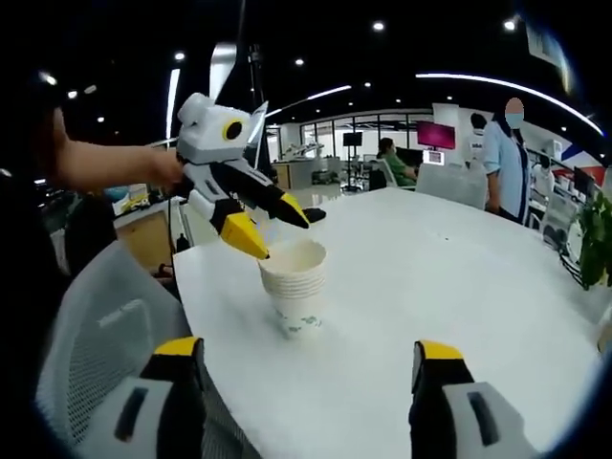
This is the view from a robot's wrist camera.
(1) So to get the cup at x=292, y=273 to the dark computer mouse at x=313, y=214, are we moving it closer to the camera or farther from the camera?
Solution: farther
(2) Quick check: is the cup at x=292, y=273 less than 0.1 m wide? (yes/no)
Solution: Yes.
